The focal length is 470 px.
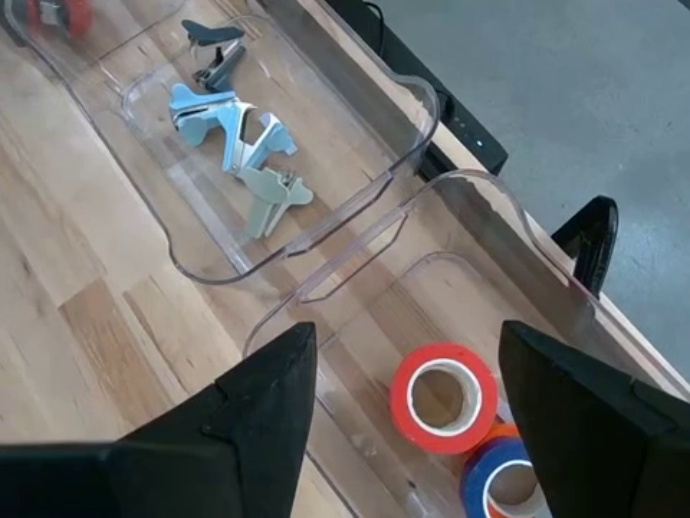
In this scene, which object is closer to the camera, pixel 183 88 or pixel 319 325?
pixel 319 325

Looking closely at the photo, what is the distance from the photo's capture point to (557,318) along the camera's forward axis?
0.305m

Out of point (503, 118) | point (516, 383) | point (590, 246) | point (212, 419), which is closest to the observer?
point (212, 419)

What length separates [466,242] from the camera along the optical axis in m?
0.334

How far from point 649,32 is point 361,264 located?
149.7 centimetres

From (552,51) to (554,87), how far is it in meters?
0.125

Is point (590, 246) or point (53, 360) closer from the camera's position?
point (590, 246)

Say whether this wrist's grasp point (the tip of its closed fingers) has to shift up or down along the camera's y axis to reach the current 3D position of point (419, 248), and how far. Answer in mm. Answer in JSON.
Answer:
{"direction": "up", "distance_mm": 27}

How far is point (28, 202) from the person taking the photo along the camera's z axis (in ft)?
1.244

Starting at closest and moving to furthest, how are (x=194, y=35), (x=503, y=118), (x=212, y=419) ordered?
1. (x=212, y=419)
2. (x=194, y=35)
3. (x=503, y=118)

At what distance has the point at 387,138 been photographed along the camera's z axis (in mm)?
363

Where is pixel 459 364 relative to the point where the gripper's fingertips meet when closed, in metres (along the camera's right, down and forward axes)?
(0.049, 0.042, 0.155)

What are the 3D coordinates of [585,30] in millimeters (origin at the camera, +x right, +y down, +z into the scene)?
(725, -686, 1349)

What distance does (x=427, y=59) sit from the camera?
4.477 feet

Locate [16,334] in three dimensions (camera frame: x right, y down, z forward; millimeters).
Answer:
(-240, 55, 350)

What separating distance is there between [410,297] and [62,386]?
25.4cm

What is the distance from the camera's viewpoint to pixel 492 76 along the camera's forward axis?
1331mm

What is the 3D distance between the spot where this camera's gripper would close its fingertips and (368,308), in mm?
224

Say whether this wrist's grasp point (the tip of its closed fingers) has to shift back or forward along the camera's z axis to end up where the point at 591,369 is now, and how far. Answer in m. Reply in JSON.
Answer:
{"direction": "back", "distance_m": 0.032}

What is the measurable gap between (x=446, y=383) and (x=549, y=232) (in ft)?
3.314

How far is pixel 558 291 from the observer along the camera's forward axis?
0.977ft

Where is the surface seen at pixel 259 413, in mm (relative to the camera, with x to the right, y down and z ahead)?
(-12, 22, 67)

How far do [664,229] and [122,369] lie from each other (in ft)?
4.292

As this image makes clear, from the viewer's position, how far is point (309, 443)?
311 mm

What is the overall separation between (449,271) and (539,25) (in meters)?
1.359

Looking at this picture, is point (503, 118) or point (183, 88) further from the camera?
point (503, 118)

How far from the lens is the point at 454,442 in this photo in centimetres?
25.2
